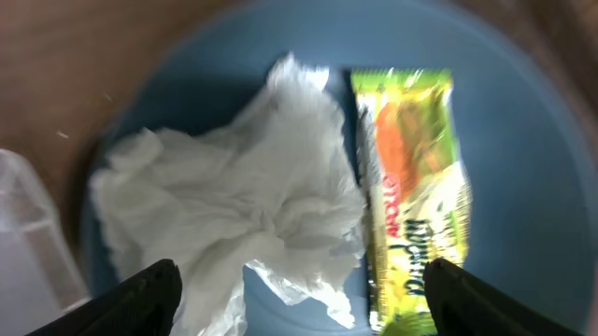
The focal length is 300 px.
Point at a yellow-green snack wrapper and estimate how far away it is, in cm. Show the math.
Location: (414, 177)
Edges: (369, 204), (470, 196)
Size in the image = √((470 − 369)² + (204 − 196)²) = 101 px
True size ≈ 5.3 cm
Depth = focal length × true size ÷ size in the image = 300 × 5.3 ÷ 101 = 15.7 cm
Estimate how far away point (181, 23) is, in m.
0.18
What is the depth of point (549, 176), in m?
0.13
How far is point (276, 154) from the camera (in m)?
0.15
